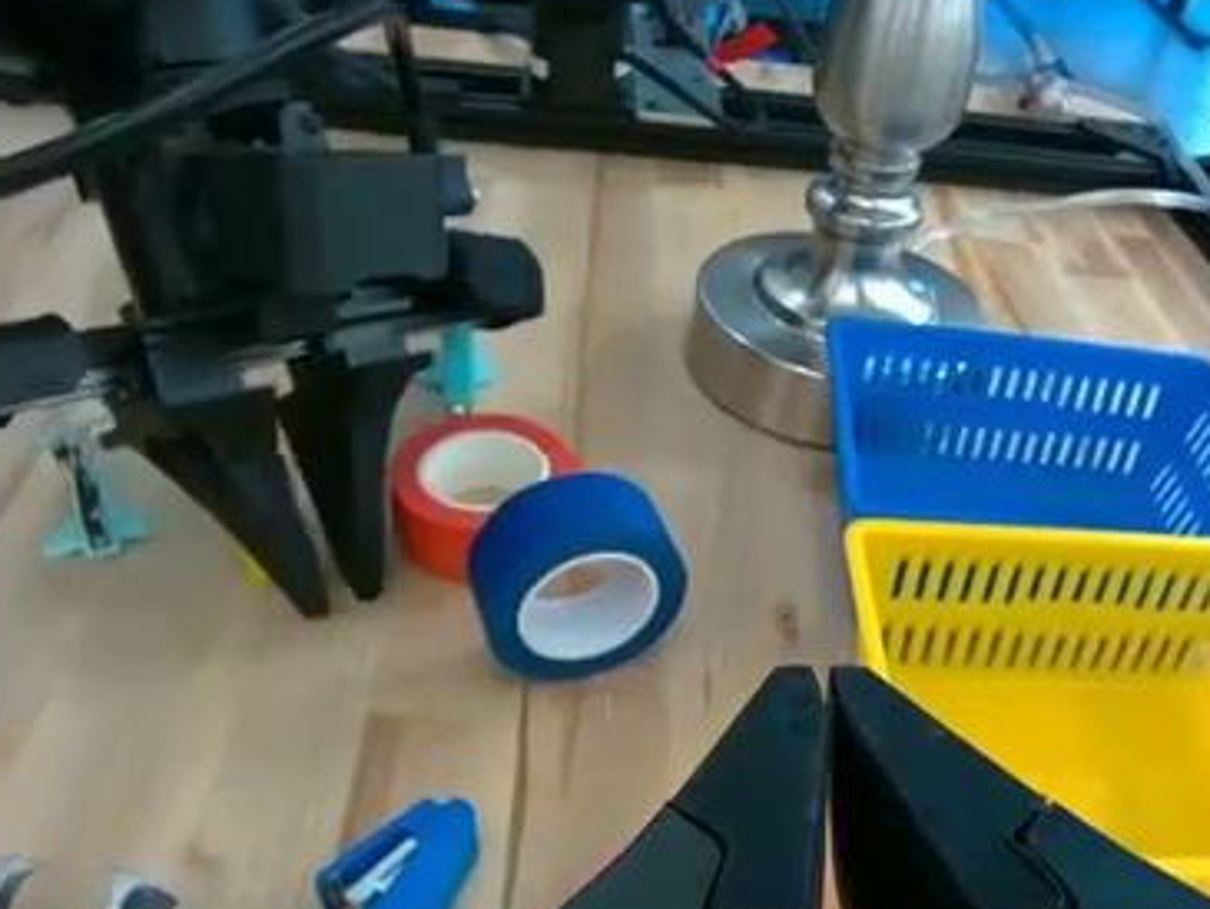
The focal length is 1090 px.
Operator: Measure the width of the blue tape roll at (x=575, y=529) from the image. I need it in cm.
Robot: 5.6 centimetres
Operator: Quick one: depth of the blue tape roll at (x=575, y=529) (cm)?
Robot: 29.6 centimetres
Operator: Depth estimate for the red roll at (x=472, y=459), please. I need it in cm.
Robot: 37.4 centimetres
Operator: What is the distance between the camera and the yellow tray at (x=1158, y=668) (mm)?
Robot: 352 millimetres
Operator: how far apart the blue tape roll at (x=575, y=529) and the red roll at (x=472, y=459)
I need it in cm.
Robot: 9.4 centimetres
